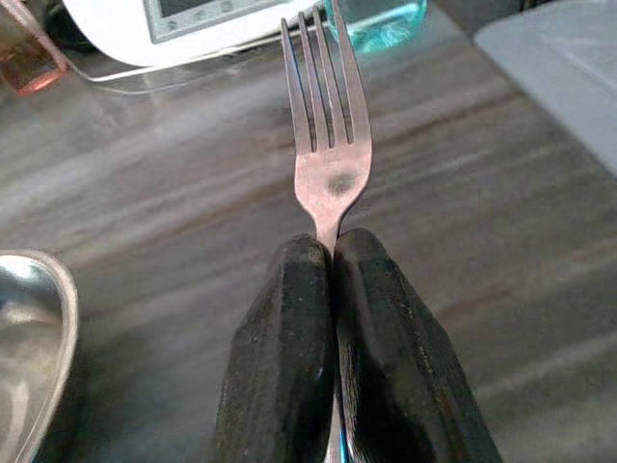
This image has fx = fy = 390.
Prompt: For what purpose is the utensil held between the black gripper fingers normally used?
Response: Picking up and eating food.

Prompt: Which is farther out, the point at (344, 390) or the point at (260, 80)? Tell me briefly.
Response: The point at (260, 80), I'd say.

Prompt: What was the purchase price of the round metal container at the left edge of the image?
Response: The photo does not reveal its price.

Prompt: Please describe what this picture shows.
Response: A black gripper holds a metal fork above a dark, wood-patterned surface, with part of a metal bowl at the left and a white device with a display panel at the top.

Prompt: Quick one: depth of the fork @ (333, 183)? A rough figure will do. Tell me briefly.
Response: The camera is 11 centimetres from the fork @ (333, 183).

